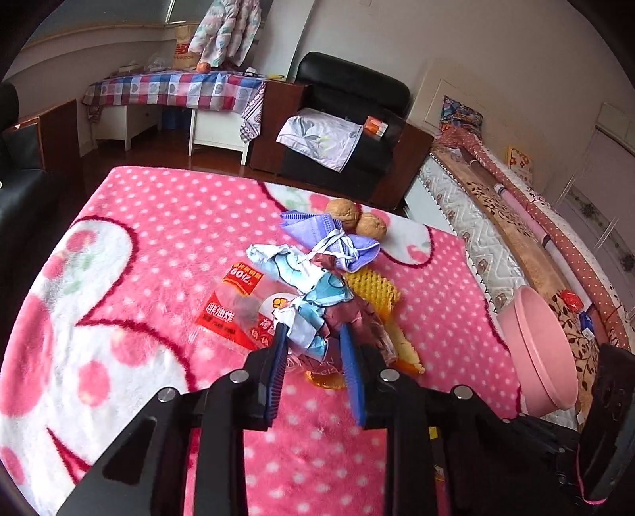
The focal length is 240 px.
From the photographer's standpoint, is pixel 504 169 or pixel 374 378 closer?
pixel 374 378

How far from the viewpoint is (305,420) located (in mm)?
134

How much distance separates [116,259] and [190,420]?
0.561ft

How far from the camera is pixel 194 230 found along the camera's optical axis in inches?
8.18

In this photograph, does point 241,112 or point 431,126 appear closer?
point 241,112

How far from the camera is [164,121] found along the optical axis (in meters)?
1.393

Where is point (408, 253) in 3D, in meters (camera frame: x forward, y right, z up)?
(0.291, 0.116, 0.021)

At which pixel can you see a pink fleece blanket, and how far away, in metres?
(167, 222), 0.203 metres

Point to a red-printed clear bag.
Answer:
(234, 306)

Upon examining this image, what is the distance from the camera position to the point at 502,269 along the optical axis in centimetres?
62.1

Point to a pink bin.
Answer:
(540, 353)

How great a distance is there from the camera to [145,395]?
109mm

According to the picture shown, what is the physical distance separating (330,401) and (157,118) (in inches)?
82.07

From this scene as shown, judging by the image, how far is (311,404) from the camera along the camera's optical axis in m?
0.143

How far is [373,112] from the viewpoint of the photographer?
134.8 centimetres

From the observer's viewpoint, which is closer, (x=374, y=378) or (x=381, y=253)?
(x=374, y=378)

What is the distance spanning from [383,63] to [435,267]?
1.838 m

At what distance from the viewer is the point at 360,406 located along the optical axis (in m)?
0.067

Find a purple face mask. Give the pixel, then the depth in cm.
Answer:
(333,238), 22.1 cm

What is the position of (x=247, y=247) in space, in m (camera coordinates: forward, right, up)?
(0.216, -0.062, 0.020)

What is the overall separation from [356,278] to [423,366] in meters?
0.100
